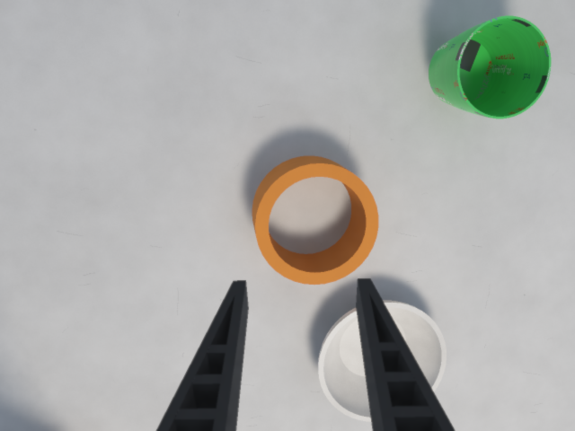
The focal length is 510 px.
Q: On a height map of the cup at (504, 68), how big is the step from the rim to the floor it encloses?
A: 7 cm
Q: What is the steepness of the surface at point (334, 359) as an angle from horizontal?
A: 45°
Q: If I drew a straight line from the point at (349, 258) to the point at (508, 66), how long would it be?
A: 20 cm
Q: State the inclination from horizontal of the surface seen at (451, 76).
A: 86°
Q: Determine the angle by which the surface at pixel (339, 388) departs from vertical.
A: 33°
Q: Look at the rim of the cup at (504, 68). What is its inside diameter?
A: 7 cm
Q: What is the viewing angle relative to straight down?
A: 15°
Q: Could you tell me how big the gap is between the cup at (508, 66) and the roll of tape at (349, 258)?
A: 9 cm
